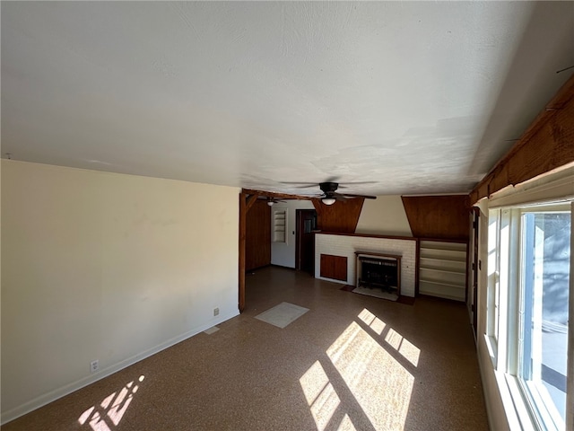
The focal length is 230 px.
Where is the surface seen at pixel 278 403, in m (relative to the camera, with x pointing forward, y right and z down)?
(2.26, -0.08, 1.81)

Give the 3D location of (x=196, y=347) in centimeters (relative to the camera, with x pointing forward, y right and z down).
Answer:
(317, -122, 178)

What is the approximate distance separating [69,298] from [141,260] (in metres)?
0.72

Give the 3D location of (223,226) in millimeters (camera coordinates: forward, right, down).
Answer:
(3916, -1054, 187)

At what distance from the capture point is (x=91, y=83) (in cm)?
77

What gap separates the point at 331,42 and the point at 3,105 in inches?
50.8

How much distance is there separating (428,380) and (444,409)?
1.25 ft

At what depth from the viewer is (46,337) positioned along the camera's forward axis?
7.34 ft

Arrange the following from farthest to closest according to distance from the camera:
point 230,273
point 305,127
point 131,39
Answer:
point 230,273 > point 305,127 > point 131,39

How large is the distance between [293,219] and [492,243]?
5.49 m

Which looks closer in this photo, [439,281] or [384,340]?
[384,340]

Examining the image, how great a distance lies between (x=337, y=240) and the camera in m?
6.22

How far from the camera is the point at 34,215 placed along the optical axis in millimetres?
2137

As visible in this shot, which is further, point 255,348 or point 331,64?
point 255,348

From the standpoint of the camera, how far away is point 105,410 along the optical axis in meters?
2.17

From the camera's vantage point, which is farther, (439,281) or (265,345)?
(439,281)

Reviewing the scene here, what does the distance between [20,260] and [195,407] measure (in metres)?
2.05

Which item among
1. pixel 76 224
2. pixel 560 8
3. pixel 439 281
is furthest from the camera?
pixel 439 281

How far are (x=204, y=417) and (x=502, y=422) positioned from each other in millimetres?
2315

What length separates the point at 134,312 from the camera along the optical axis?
2855 mm

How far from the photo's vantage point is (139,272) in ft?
9.47

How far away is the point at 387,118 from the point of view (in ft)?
3.34

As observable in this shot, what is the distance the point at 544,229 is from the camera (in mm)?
1469
